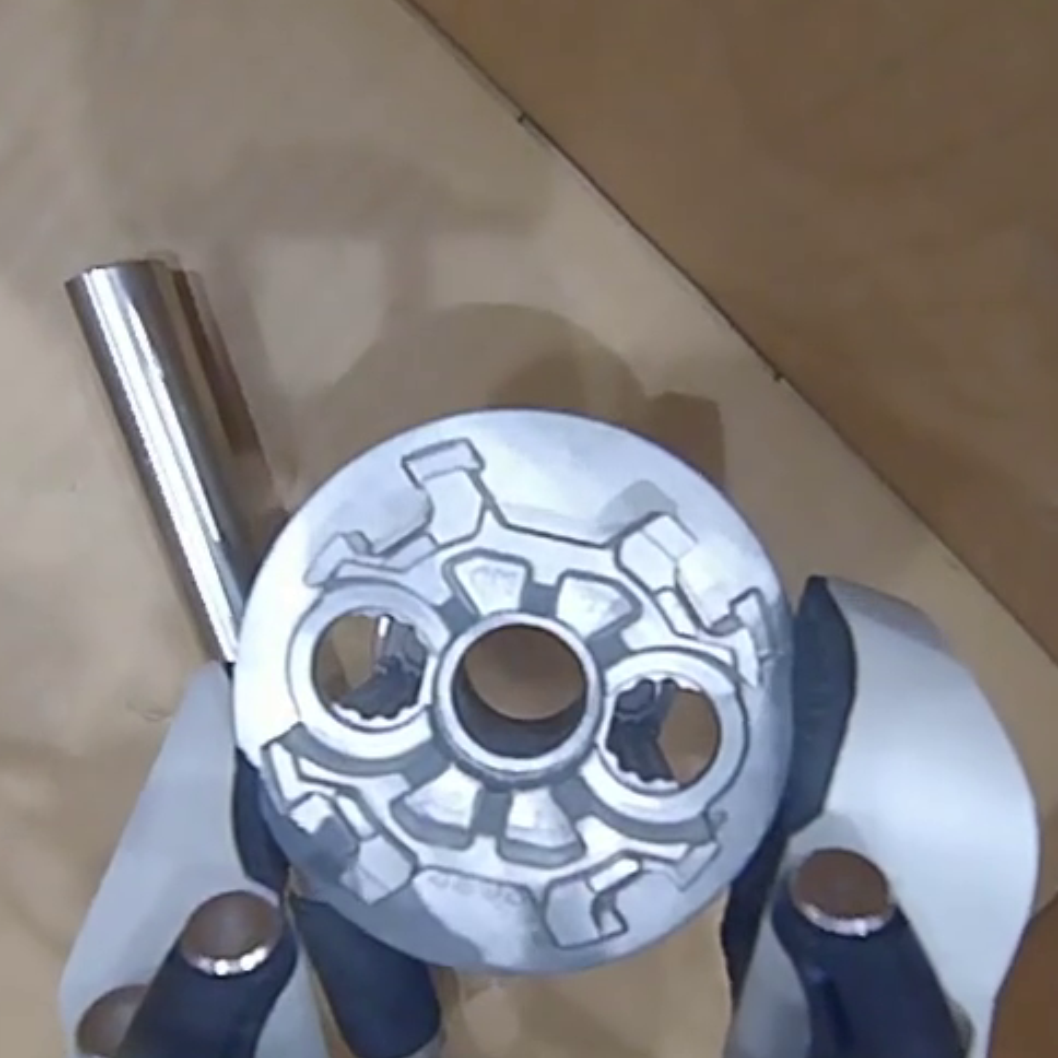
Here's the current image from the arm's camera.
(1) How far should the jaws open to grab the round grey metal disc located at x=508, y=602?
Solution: 5.6 centimetres
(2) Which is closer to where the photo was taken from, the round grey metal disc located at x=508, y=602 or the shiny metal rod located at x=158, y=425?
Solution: the round grey metal disc
